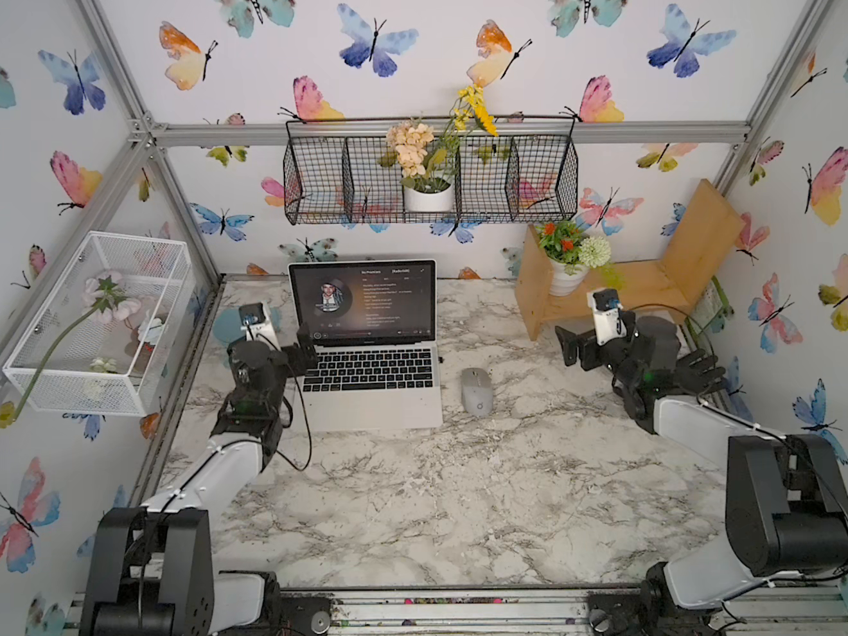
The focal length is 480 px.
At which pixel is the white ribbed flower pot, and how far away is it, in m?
(563, 281), 1.050 m
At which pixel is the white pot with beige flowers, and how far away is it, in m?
(426, 180), 0.907 m
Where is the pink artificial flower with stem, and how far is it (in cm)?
(104, 295), 72.9 cm
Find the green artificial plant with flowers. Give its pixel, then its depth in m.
(563, 243), 0.974 m
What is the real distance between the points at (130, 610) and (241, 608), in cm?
21.2
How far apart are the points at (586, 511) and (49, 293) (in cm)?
91.1
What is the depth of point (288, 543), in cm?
83.6
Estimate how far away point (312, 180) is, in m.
1.016
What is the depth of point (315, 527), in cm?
85.1
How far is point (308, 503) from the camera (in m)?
0.878
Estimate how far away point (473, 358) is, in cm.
108.6
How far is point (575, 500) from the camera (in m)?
0.882
